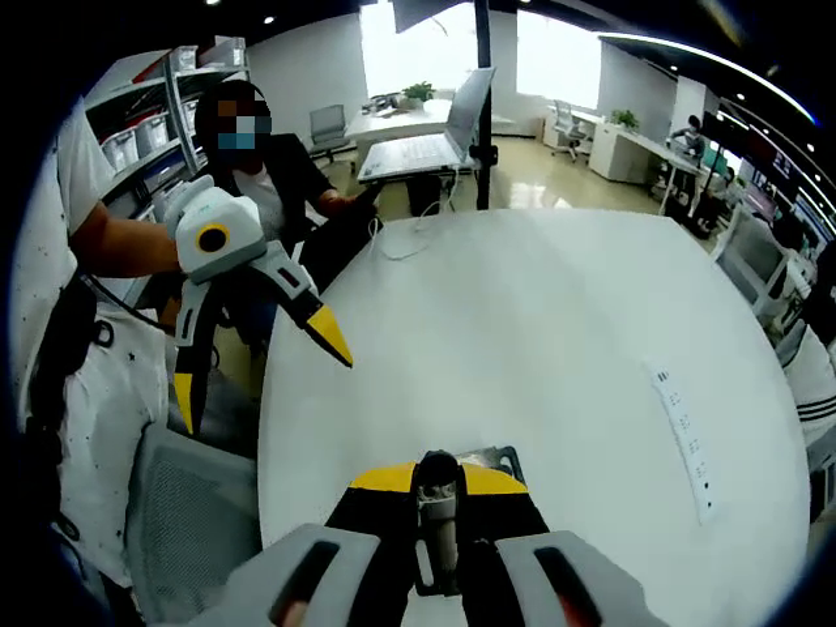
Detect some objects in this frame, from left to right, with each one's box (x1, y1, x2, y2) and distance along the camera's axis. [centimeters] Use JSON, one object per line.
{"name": "white desk", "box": [259, 209, 809, 627], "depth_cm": 38.7}
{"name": "gray mesh chair", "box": [310, 104, 350, 163], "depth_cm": 233.7}
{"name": "silver laptop", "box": [358, 68, 495, 183], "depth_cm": 61.9}
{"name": "white cabinet", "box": [542, 110, 559, 149], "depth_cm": 318.2}
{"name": "gray mesh chair", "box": [553, 101, 589, 162], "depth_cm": 275.4}
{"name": "white desk", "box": [589, 123, 699, 214], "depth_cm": 234.3}
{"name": "white cabinet", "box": [589, 124, 651, 183], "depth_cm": 237.0}

